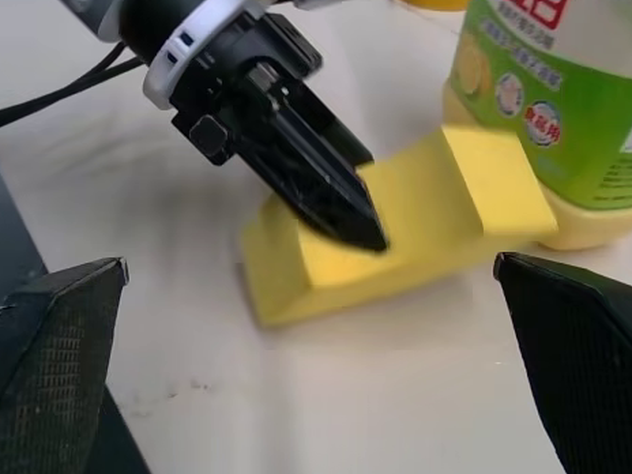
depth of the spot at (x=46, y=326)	6.7 cm
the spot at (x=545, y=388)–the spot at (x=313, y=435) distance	13.1 cm
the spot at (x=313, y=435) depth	20.2 cm
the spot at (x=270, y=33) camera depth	20.4 cm
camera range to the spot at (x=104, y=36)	21.3 cm
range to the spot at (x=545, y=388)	8.6 cm
